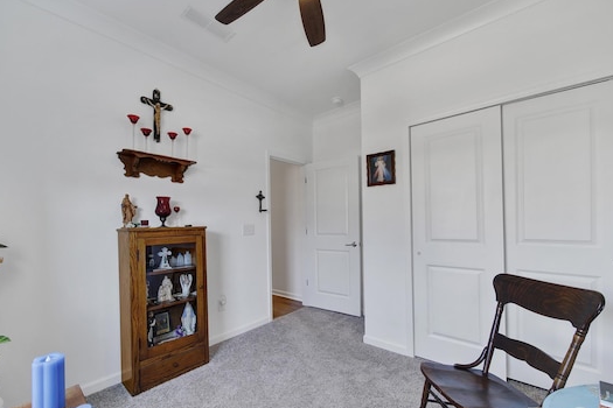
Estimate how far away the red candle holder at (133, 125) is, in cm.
220.7
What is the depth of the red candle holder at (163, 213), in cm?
235.5
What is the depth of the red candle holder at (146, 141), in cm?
232.2
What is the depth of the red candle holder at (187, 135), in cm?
267.2
